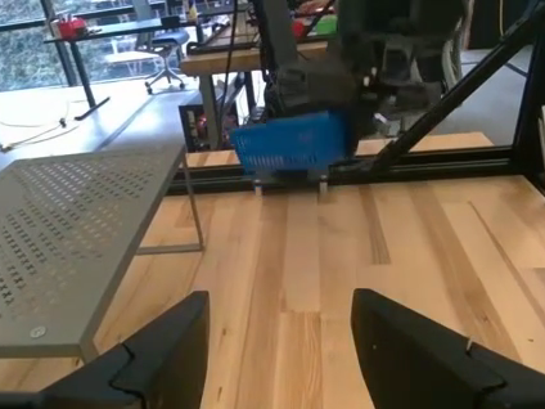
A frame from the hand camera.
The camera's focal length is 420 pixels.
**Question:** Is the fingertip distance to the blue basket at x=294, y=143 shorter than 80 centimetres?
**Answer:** yep

